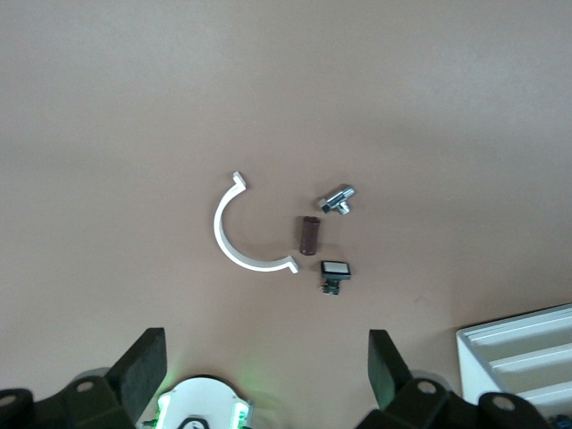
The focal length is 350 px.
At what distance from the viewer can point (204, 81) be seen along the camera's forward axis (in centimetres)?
50.2

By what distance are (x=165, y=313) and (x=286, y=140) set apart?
0.396 meters

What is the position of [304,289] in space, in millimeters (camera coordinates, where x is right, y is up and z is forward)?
(29, -131, 641)

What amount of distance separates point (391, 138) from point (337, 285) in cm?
26.8

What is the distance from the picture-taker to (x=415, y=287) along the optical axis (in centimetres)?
64.5

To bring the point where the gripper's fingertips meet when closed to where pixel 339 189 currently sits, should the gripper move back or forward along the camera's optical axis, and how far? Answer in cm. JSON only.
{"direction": "forward", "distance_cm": 40.5}

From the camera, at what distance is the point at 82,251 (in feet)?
1.977

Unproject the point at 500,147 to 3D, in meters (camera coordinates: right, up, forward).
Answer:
(0.340, 0.113, 0.550)

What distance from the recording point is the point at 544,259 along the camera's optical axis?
2.071 feet

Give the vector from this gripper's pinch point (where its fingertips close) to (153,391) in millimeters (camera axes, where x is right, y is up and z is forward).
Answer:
(-43, -6, -29)

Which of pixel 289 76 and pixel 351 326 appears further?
pixel 351 326

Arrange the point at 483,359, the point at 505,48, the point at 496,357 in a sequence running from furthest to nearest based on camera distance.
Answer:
the point at 496,357
the point at 483,359
the point at 505,48

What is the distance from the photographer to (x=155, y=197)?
0.568m

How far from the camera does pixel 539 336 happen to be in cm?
67.1

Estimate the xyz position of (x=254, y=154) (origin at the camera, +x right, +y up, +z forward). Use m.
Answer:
(-0.054, 0.101, 0.545)

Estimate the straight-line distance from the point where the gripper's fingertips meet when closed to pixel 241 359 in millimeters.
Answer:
588

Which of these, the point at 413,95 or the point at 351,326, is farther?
the point at 351,326

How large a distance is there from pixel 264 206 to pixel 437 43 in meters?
0.353

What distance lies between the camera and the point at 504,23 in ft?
1.585

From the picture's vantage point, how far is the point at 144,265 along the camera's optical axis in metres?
0.615

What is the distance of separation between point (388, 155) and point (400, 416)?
503 millimetres

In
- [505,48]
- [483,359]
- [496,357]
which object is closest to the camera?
[505,48]

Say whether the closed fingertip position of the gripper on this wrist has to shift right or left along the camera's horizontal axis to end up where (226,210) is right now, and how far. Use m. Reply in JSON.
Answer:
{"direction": "left", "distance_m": 0.093}

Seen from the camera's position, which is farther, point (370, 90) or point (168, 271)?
point (168, 271)

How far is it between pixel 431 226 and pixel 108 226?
55.3 centimetres

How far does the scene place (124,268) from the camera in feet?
2.023

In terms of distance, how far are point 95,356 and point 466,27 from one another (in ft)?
2.845
